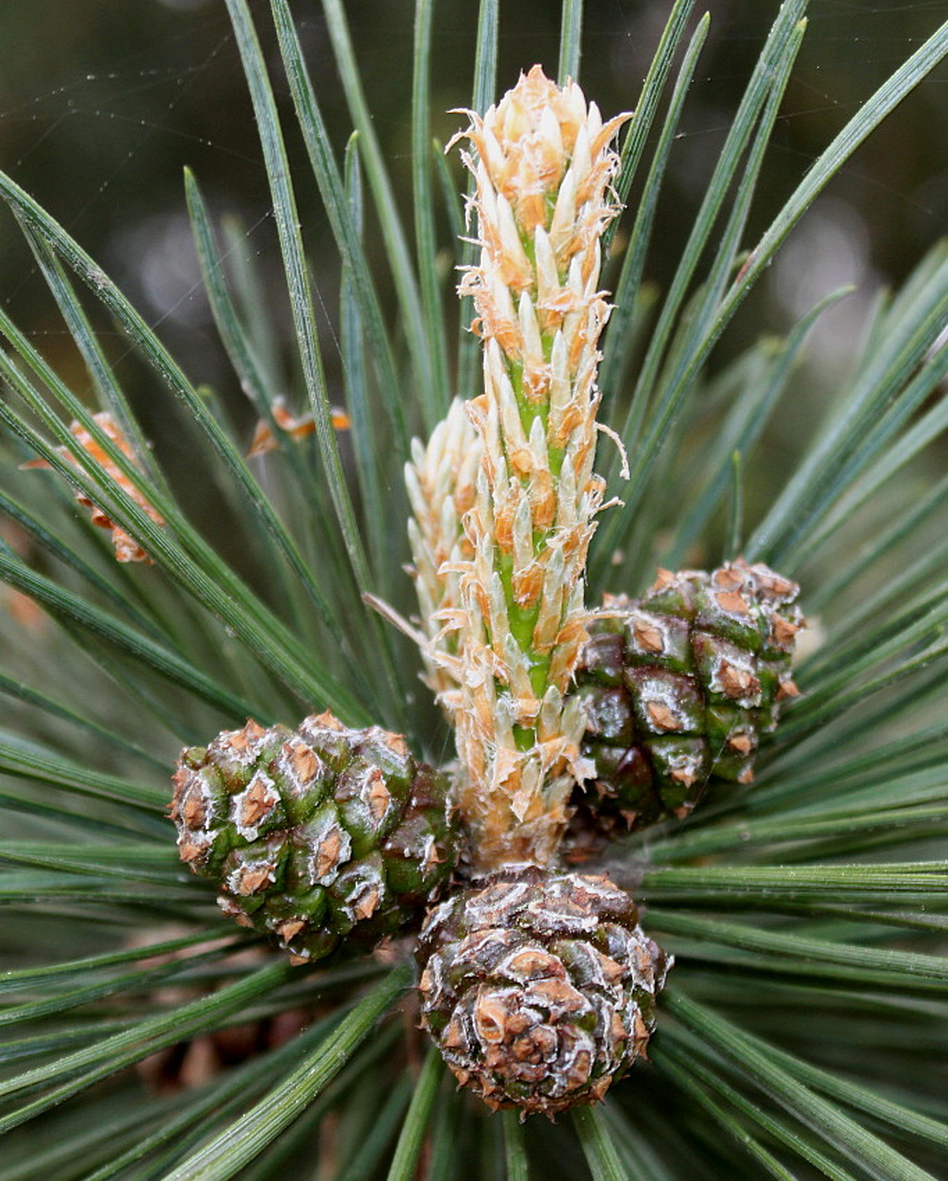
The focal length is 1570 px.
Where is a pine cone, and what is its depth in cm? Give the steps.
Location: (316, 830)
Endpoints: (174, 794), (452, 866)
Apparent size = √((452 - 174)² + (866 - 794)²) = 287 px
Actual size ≈ 2.3 cm
Distance = focal length × actual size / apparent size = 1570 × 2.3 / 287 = 12.6 cm
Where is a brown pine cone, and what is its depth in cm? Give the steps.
Location: (538, 987)
Endpoints: (452, 898), (622, 1073)
Apparent size = √((622 - 452)² + (1073 - 898)²) = 244 px
Actual size ≈ 1.9 cm
Distance = focal length × actual size / apparent size = 1570 × 1.9 / 244 = 12.2 cm
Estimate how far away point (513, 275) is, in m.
0.117
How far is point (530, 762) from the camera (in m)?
0.132
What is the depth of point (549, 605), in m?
0.125
